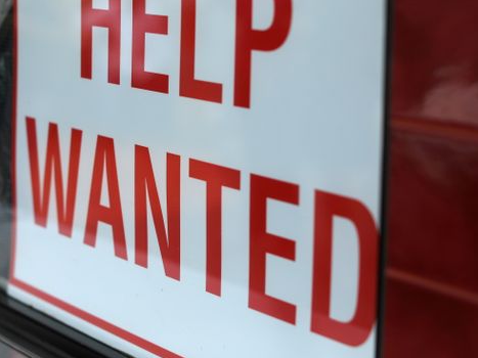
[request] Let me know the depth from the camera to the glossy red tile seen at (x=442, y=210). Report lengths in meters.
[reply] 1.058 m
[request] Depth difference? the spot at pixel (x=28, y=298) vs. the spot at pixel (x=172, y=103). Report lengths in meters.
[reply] 0.207 m
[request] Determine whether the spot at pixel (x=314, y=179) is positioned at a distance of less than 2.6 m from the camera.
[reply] yes
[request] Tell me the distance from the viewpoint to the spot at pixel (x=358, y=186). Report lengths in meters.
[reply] 1.146 m
